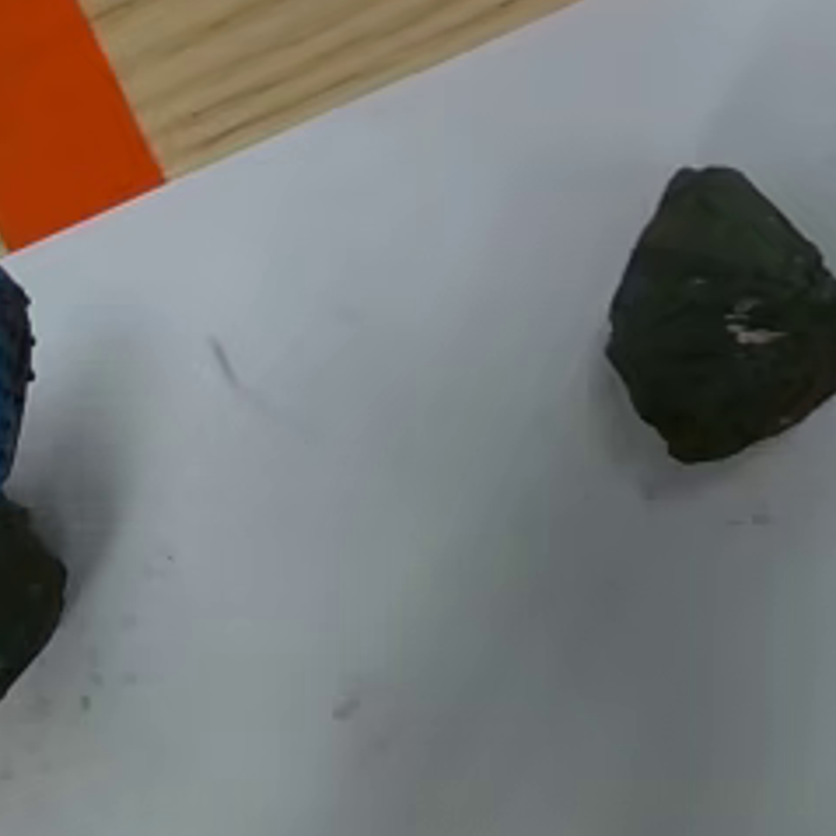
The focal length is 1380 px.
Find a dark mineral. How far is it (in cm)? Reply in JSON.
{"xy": [739, 337], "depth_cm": 12.4}
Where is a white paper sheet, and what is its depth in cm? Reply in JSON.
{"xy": [466, 757], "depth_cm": 15.8}
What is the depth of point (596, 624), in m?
0.152
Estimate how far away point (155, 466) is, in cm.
15.3
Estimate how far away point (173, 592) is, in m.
0.157
